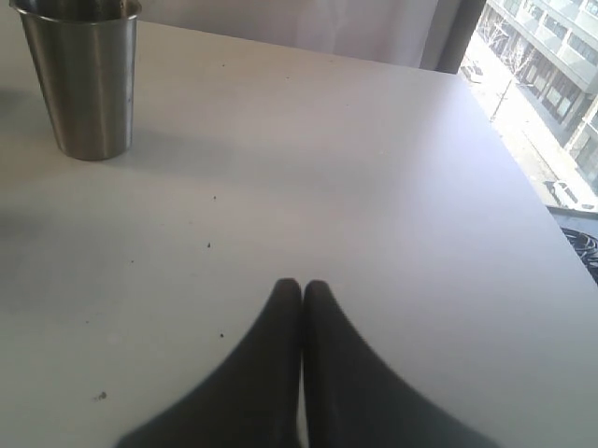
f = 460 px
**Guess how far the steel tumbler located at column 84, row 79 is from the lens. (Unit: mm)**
Estimated at 349 mm.

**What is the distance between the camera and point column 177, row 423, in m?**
Approximately 0.059 m.

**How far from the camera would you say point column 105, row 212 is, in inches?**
Point column 105, row 212 sits about 13.8 in away.

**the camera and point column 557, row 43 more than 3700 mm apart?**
No

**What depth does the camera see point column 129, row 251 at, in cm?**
32.4 cm from the camera.

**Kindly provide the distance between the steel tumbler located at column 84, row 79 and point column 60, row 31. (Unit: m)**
~0.039 m

